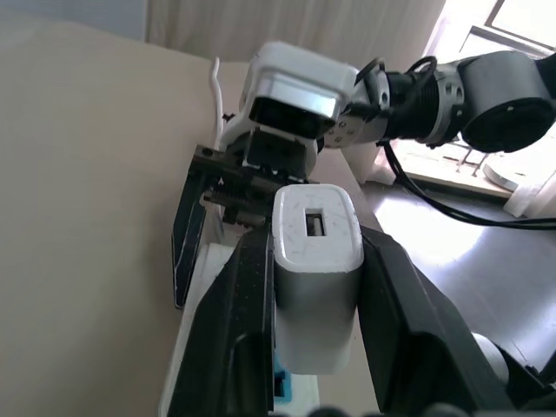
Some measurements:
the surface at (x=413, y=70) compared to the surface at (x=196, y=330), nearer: the surface at (x=196, y=330)
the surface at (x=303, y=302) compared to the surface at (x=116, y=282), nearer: the surface at (x=303, y=302)
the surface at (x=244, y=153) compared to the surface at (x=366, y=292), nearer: the surface at (x=366, y=292)
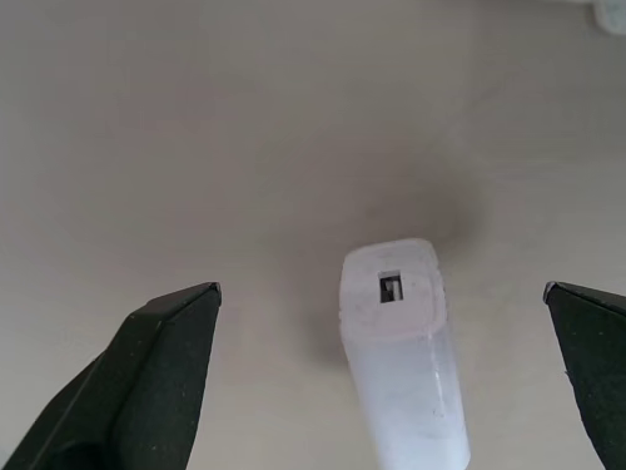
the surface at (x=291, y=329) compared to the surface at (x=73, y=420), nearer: the surface at (x=73, y=420)
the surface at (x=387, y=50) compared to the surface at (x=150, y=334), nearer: the surface at (x=150, y=334)
